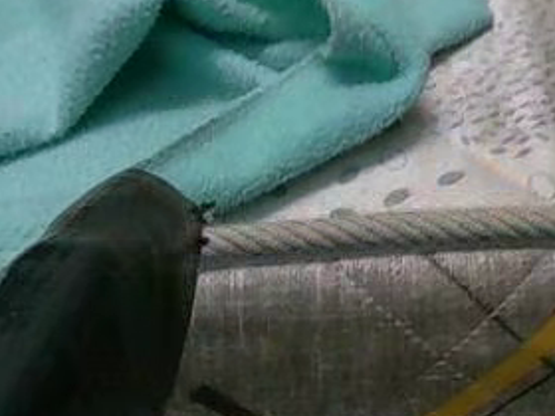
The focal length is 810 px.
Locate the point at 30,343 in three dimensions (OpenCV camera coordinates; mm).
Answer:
(-19, 10, 66)

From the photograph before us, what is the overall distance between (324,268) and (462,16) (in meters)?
0.122

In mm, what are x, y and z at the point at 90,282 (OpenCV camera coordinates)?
(-16, 6, 73)

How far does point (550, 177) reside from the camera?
0.778 ft

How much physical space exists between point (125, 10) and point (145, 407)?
0.201 meters

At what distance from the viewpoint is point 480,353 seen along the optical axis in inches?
9.02

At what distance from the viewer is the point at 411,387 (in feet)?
0.779

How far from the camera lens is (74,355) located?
0.222 ft

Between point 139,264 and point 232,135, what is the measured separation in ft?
0.555

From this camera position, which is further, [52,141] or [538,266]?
[52,141]

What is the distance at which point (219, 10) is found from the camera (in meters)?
0.265

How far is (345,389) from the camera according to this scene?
0.789ft

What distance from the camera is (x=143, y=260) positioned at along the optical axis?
8.1cm

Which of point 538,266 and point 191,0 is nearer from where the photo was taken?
point 538,266

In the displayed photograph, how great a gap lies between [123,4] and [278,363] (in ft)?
0.404

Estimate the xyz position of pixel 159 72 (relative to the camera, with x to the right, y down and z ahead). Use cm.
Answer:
(-3.9, -4.6, 27.8)

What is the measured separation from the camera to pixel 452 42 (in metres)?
0.285

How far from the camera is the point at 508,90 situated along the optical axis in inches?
10.52

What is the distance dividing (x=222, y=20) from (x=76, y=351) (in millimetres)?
212
